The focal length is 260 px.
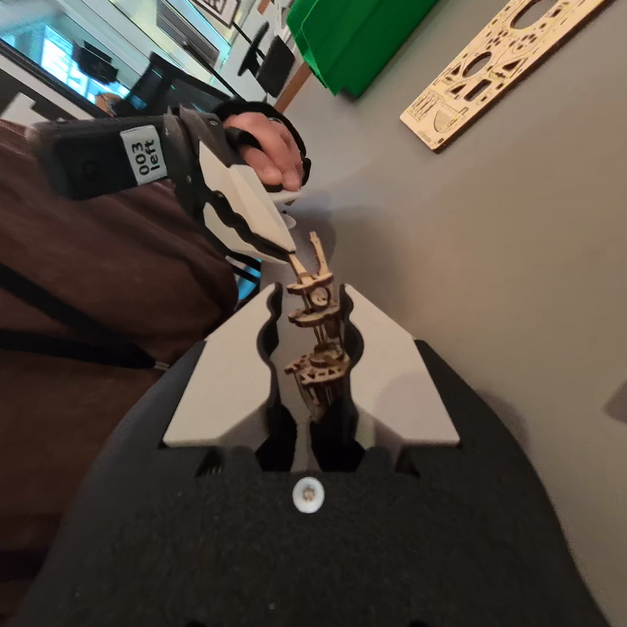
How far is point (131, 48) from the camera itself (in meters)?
3.561

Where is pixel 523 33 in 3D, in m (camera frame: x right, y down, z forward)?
(0.151, -0.201, 0.189)

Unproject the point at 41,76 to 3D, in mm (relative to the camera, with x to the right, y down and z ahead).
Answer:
(-515, -447, 498)

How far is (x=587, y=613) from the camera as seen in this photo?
0.040m

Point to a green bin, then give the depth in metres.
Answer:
(349, 40), 0.308 metres

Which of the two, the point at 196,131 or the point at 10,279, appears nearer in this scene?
the point at 196,131

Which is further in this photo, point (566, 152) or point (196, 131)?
point (196, 131)

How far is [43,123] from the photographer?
162 millimetres

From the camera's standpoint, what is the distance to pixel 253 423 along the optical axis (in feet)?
0.223

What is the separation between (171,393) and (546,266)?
0.172 m

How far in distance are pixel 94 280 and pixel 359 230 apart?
11.06 inches

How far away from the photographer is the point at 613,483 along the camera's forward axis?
0.092 meters

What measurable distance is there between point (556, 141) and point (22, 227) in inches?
16.94

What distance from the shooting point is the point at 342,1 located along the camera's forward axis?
0.924 feet

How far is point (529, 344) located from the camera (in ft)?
0.409

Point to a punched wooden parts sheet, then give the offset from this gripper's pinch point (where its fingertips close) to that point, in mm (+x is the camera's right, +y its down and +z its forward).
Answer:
[492,74], offset (134, -163, 44)

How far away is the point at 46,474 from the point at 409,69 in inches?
21.24

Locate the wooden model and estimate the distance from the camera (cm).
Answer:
[319, 342], 14.7 cm

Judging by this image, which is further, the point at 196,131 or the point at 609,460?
the point at 196,131

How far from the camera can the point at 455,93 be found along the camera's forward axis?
0.218 m
